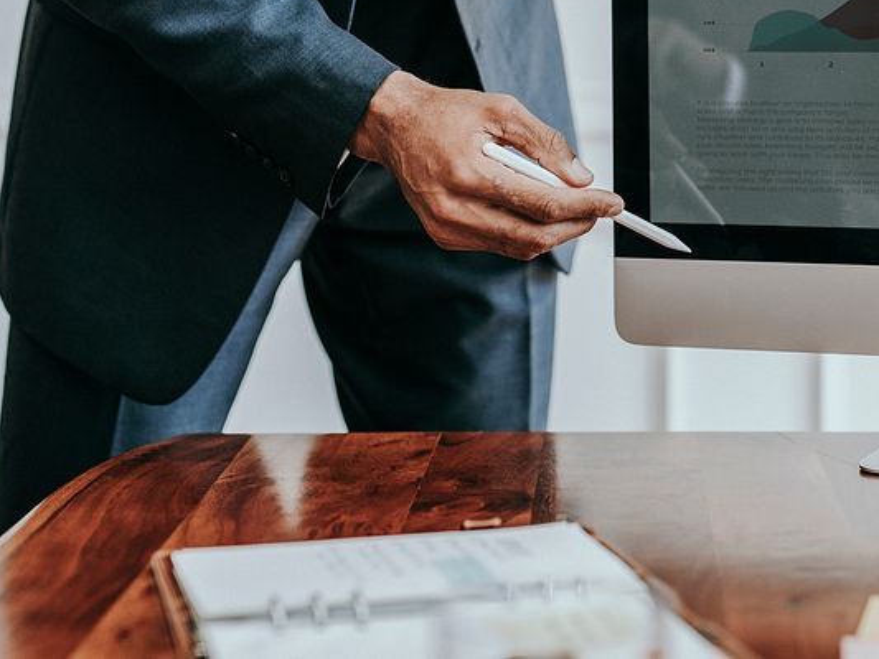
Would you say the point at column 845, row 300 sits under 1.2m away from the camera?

No.

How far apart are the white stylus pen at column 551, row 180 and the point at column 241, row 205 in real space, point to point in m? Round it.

Approximately 0.4m.

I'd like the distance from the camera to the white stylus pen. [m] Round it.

Approximately 1.7m.

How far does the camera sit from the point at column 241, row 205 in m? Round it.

Approximately 2.0m.

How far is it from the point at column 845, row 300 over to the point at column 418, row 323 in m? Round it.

Approximately 0.6m.

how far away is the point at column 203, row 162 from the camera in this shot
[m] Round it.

Approximately 2.0m.

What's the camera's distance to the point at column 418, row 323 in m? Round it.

Approximately 2.2m.

